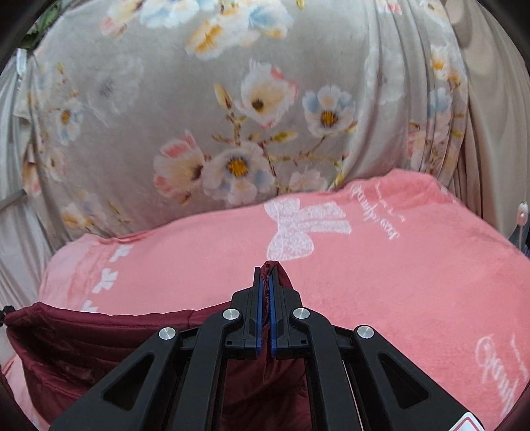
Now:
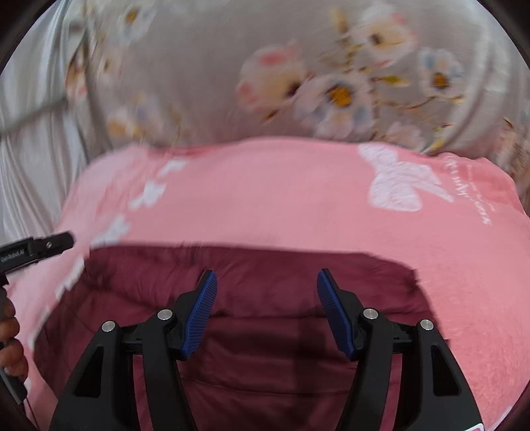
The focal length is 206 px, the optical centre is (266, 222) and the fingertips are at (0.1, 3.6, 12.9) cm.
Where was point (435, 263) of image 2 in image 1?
[321, 299]
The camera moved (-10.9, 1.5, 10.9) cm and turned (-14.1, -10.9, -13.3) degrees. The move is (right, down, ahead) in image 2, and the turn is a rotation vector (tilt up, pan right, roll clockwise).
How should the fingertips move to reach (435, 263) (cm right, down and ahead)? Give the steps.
Match in image 1: (321, 299)
Lens distortion: too large to triangulate
Depth: about 21.0 cm
Right of the camera: about 23.8 cm
Down from the camera: about 5.8 cm
From the fingertips = (right, down, depth) - fingertips = (23.8, 5.8, 21.0) - (0.1, 3.6, 12.9) = (23.7, 2.2, 8.1) cm
Between the fingers? no
